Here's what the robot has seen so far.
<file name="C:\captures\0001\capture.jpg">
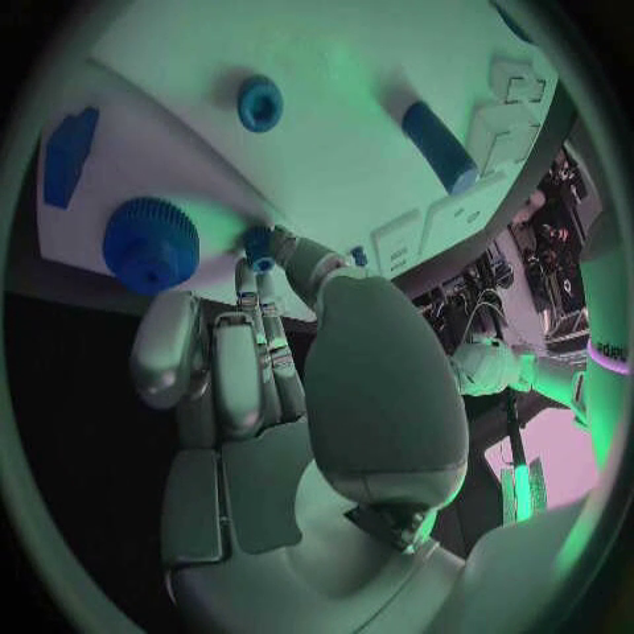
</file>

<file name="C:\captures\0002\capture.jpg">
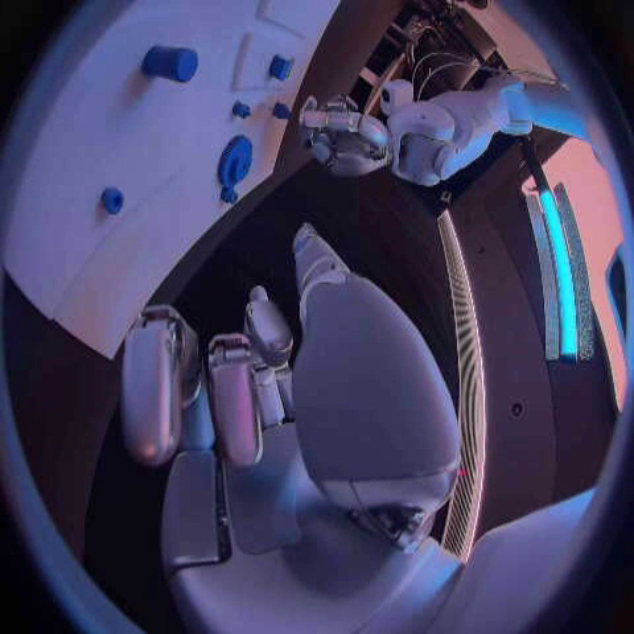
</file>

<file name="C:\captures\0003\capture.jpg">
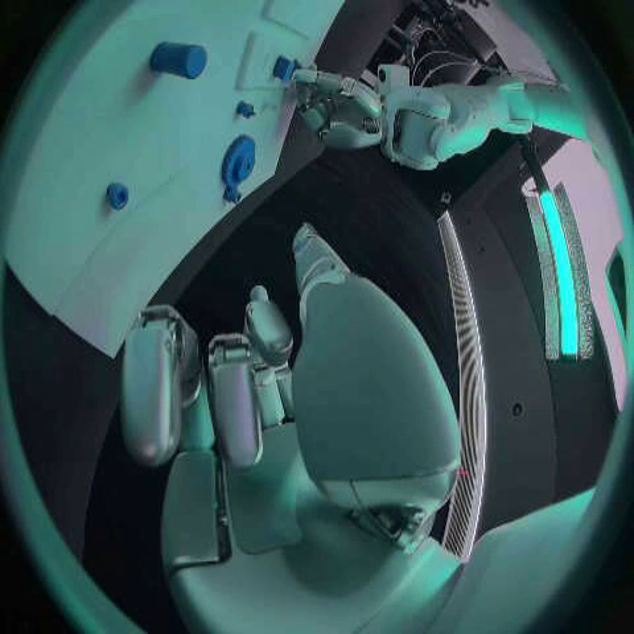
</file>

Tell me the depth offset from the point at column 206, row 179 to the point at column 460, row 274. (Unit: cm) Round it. Roughly 117 centimetres
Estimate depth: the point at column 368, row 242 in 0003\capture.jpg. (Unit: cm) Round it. Roughly 104 centimetres
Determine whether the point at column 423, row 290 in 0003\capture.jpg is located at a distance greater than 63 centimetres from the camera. Yep
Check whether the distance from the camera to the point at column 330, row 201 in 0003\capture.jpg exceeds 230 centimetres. Nope
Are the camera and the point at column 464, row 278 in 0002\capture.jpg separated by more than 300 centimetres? Nope
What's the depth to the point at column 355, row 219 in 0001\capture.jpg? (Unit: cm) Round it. Roughly 14 centimetres
